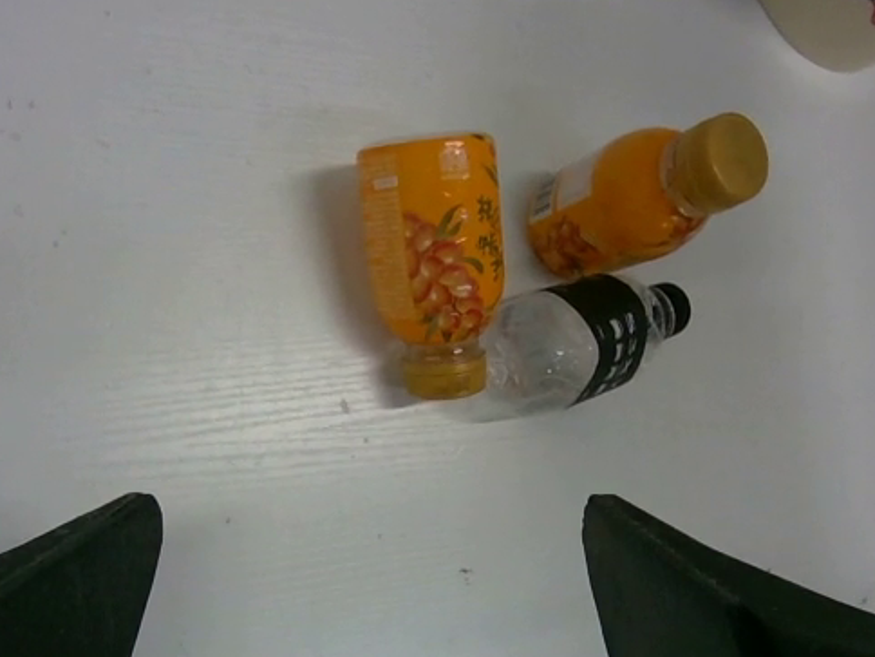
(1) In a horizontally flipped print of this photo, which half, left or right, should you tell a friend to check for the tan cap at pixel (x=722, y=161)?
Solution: left
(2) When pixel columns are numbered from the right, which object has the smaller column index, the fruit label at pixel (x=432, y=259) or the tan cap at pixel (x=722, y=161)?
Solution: the tan cap
